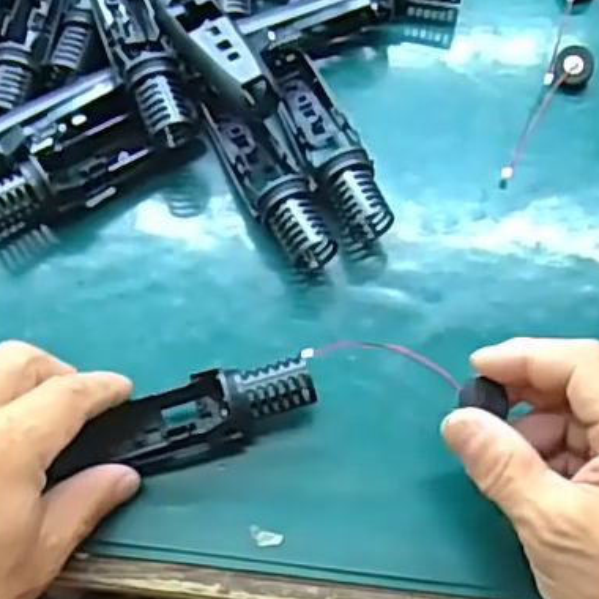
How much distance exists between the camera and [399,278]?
0.429m

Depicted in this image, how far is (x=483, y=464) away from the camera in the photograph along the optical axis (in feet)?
1.069

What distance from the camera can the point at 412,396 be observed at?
40.5cm

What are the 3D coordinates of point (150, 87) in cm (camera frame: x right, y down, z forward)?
(-7.3, -10.3, 43.0)

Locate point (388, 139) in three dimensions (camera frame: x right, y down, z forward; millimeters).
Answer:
(47, -84, 465)

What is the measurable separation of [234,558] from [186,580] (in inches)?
0.85

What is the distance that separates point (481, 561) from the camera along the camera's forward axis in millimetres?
367

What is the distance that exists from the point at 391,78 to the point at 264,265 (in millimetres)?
135

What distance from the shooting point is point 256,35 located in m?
0.464

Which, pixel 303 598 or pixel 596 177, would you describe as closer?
pixel 303 598

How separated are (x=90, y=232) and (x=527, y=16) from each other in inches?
10.82

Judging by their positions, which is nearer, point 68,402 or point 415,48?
point 68,402

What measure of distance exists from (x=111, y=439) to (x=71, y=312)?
0.246 ft

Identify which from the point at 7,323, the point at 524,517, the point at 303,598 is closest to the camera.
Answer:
the point at 524,517

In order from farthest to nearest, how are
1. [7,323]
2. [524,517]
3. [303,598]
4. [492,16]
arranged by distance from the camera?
1. [492,16]
2. [7,323]
3. [303,598]
4. [524,517]

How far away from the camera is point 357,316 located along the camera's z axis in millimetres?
423

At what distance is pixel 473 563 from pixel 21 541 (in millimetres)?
184

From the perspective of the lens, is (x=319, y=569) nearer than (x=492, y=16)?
Yes

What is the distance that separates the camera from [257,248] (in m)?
0.440

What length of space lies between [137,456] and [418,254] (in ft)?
0.551

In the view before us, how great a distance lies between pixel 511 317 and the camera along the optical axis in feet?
1.379

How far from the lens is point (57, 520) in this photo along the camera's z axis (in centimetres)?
33.5

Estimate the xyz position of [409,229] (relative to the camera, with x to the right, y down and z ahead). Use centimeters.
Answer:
(5.5, -3.5, 44.2)
